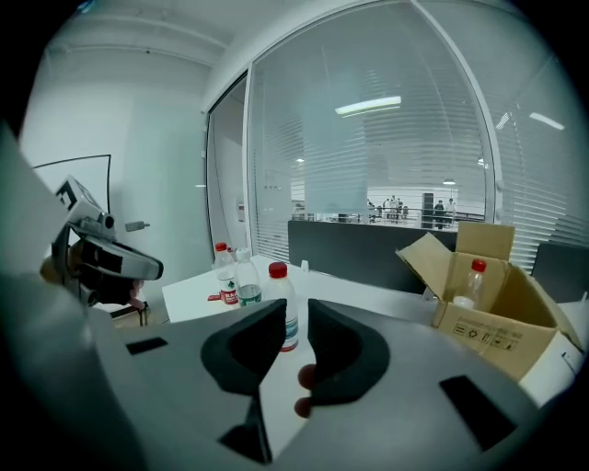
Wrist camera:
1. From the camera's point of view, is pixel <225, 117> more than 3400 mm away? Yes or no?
no
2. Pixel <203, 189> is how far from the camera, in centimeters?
About 145.5 cm.
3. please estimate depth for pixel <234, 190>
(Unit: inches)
Pixel <234, 190> sits about 79.9 in away.
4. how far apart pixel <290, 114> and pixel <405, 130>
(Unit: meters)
It's about 0.596 m.
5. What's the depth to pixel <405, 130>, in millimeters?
Roughly 374 mm from the viewpoint.
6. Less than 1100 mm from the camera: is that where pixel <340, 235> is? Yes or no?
yes
